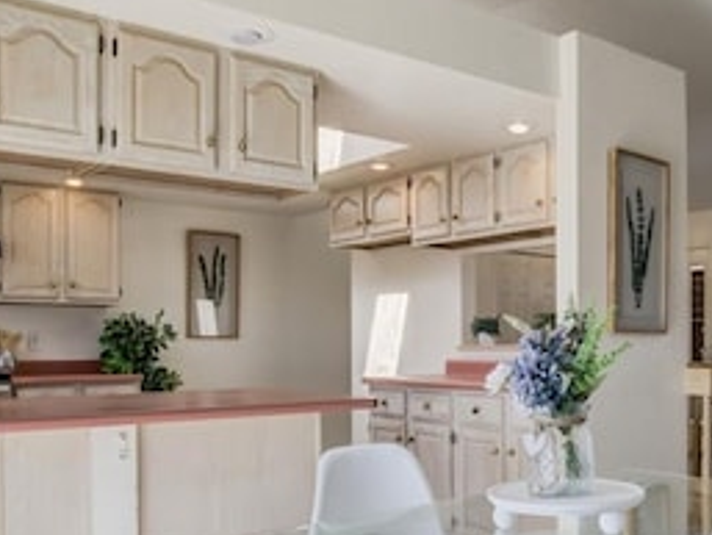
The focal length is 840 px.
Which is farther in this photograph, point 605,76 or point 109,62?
point 605,76

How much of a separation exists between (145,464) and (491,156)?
2.44 metres

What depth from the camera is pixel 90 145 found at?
2905mm

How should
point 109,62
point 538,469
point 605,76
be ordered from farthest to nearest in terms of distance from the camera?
point 605,76 → point 109,62 → point 538,469

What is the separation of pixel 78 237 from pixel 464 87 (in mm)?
3245

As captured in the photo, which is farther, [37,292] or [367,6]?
[37,292]

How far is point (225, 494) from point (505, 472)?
5.32 feet

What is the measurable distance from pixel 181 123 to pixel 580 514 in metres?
1.94

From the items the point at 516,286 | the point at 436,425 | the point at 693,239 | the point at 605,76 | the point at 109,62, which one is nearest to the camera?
the point at 109,62

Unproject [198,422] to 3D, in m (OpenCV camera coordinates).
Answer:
(-0.51, 0.53, 2.94)

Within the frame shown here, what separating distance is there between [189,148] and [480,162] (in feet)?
6.14

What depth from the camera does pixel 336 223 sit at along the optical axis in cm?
564

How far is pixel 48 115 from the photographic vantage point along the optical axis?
2853 mm

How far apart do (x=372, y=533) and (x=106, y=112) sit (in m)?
1.76

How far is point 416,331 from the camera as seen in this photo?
5715 millimetres

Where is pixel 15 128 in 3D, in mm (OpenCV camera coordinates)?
(-993, -402, 2795)

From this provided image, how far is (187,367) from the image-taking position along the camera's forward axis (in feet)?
21.4

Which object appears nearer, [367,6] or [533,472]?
[533,472]

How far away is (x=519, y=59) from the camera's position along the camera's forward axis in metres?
3.49

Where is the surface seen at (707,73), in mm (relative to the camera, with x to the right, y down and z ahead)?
(2205, -1210, 5090)

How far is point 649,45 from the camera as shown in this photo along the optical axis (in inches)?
192

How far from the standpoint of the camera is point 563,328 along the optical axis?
188 cm

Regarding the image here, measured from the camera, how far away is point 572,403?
1.85m
